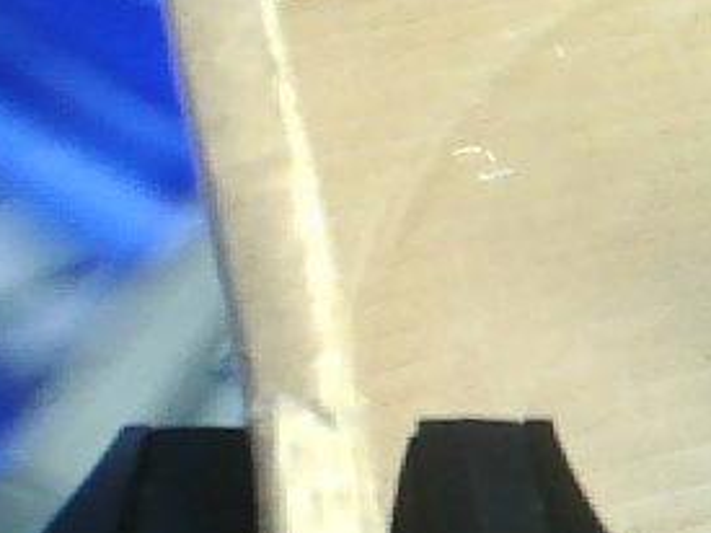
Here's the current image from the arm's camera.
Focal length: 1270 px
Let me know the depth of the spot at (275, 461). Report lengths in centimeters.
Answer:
9.2 cm
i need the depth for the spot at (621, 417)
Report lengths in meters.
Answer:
0.300 m
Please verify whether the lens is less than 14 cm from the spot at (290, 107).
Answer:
Yes
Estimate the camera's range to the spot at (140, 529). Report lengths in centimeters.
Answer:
9.3 cm
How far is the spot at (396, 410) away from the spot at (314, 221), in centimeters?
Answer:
19.0 cm
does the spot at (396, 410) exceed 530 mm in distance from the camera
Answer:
No
